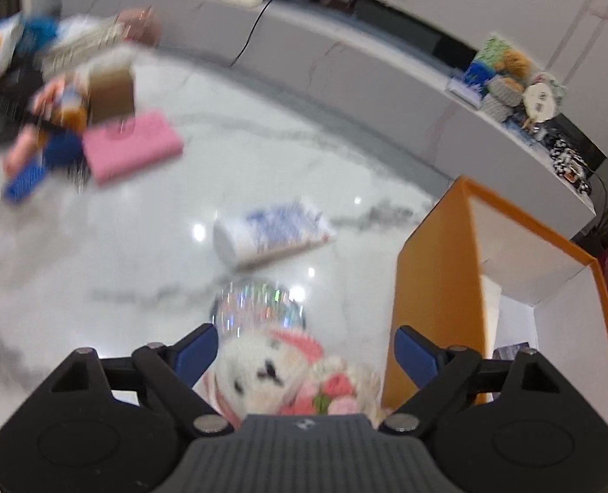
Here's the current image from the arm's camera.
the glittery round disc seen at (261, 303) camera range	237 millimetres
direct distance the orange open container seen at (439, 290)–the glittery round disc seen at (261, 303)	129 millimetres
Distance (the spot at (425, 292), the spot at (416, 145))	1083 millimetres
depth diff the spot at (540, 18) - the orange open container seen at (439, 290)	535 millimetres
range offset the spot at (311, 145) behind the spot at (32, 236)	174 millimetres
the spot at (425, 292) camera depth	233 millimetres
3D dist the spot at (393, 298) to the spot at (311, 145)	214 millimetres
